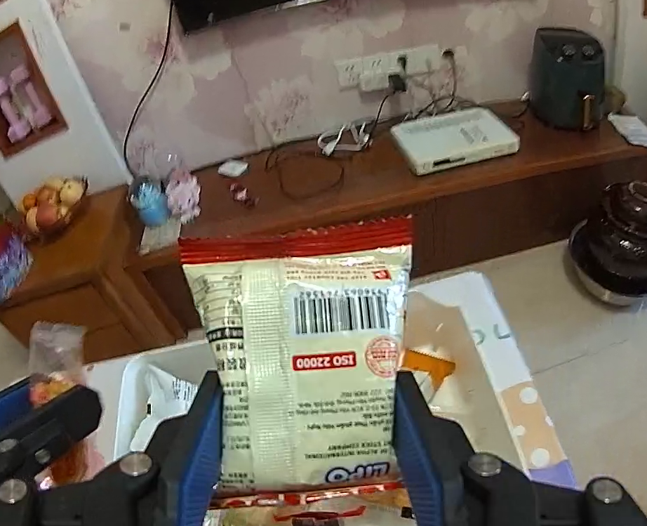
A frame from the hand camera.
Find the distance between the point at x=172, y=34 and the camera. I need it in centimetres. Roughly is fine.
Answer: 105 cm.
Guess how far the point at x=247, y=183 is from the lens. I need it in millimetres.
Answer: 1243 mm.
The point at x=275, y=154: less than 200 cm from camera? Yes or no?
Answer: Yes.
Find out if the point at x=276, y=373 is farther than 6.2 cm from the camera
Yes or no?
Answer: Yes.
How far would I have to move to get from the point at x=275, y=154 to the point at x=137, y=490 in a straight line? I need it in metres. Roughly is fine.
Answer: 1.33 m.
